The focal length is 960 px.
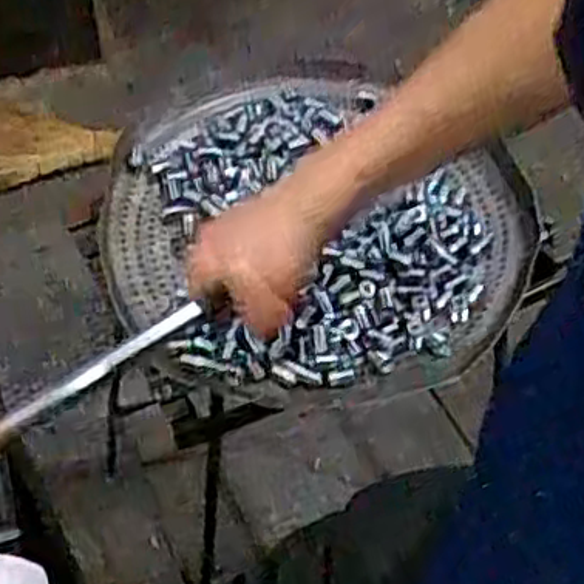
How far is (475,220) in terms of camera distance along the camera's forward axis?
2.862 feet

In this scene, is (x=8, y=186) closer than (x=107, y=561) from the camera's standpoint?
No

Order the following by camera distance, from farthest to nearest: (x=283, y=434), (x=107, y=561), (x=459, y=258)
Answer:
(x=107, y=561), (x=459, y=258), (x=283, y=434)

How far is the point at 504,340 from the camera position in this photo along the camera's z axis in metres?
0.793

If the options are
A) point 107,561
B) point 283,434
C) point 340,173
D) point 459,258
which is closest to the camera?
point 340,173

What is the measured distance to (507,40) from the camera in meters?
0.525

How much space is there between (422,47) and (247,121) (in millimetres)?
240

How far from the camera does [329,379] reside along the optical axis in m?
0.771

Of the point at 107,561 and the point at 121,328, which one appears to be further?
the point at 107,561

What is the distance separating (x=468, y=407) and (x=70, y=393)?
0.352 metres

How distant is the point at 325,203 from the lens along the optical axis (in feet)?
1.812

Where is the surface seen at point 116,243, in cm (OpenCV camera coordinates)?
(-15.8, -4.4, 86.3)

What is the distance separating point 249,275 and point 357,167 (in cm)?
8.7

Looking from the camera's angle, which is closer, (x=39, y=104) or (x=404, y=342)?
(x=404, y=342)

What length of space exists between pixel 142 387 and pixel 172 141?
0.879 ft

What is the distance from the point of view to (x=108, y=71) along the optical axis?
1.958 metres

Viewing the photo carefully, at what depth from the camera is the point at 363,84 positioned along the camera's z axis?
3.265ft

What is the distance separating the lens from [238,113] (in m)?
0.948

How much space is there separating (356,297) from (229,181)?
0.172m

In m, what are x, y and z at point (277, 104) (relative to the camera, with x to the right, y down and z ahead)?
(-0.015, -0.184, 0.959)

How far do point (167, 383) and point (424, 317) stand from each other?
224mm

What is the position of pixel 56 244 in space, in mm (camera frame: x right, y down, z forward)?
(-443, -88, 1799)

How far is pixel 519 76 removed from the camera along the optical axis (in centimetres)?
53.7
